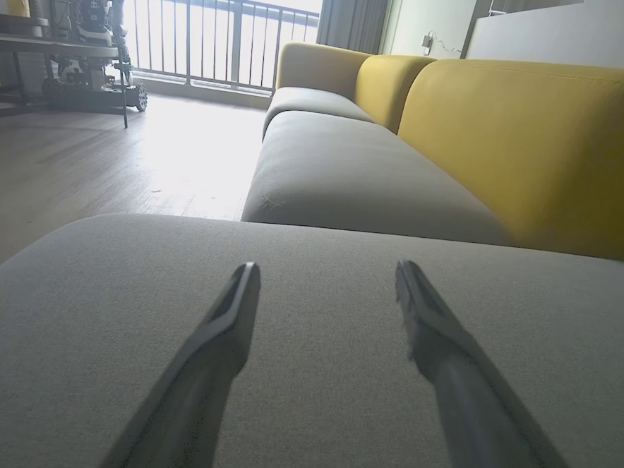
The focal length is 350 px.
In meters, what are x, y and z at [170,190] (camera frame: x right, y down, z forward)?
(-0.570, -0.174, 1.402)

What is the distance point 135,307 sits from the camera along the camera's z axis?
310 millimetres

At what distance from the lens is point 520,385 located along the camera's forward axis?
0.273 metres

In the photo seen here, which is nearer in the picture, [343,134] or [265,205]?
[265,205]

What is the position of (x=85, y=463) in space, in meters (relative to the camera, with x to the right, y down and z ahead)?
(-0.129, 0.131, 0.200)

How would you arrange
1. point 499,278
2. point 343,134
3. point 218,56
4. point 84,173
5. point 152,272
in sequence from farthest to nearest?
point 218,56 > point 84,173 > point 343,134 > point 499,278 > point 152,272

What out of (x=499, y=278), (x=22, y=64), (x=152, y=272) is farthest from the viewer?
(x=22, y=64)

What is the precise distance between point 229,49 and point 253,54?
0.231 m

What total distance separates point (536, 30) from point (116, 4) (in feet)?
8.270

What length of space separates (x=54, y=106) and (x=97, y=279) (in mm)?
2659

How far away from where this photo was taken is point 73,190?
1.285m

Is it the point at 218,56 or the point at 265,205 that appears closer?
the point at 265,205

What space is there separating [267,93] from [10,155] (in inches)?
85.61

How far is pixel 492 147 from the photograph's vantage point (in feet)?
2.819

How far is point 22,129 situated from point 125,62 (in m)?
0.868

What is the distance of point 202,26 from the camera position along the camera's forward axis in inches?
124.66

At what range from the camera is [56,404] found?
227mm

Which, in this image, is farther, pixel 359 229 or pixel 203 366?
pixel 359 229

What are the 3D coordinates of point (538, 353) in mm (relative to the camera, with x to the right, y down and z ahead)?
(206, 109, 306)

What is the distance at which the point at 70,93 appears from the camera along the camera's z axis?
7.538 ft

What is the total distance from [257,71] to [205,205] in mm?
2523

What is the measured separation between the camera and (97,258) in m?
0.378

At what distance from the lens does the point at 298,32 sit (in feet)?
10.527
